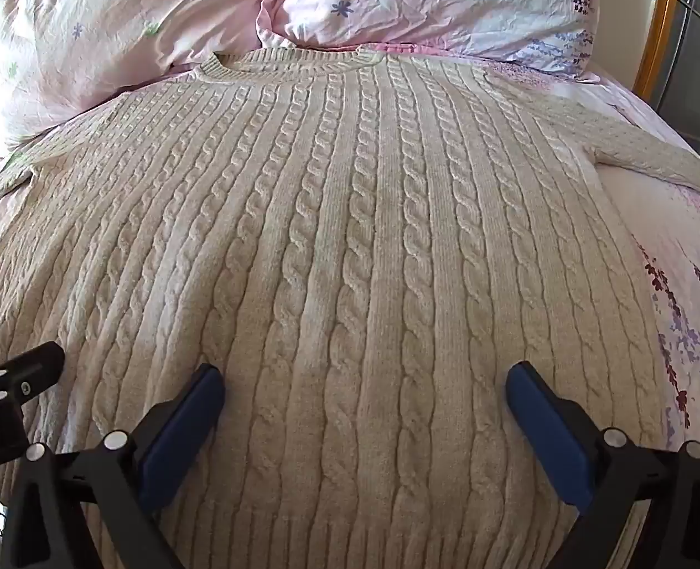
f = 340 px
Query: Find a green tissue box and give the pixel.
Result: I don't see the green tissue box anywhere in the frame.
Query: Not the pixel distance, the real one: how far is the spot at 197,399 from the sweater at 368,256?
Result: Estimated: 8.6 centimeters.
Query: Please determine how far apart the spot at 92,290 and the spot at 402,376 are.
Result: Best guess: 15.0 centimeters.
